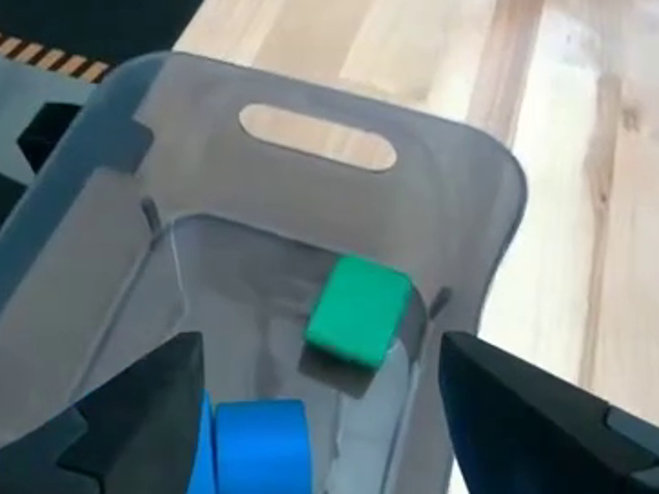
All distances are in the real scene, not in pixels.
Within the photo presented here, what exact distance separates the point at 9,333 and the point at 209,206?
0.10 metres

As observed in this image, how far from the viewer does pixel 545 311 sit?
0.25 meters

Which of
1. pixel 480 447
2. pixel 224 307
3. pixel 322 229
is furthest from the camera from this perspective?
pixel 322 229

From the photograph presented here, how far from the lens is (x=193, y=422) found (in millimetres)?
91

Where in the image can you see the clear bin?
[307,131]

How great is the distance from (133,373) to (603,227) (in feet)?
0.81

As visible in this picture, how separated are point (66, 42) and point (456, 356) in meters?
1.52

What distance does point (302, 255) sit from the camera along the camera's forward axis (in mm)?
250

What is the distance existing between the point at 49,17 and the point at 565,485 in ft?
5.39

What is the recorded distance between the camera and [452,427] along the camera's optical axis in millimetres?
101

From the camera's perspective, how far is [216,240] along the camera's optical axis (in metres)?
0.25

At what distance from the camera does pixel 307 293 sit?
0.794 feet

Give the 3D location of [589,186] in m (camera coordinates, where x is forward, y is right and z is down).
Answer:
(0.288, 0.120, -0.028)

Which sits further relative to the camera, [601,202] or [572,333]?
[601,202]

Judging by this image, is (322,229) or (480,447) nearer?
(480,447)

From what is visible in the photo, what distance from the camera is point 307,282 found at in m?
0.24

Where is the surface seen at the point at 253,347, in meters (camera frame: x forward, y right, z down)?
(0.227, -0.030, 0.039)

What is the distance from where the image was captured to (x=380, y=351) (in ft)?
0.69
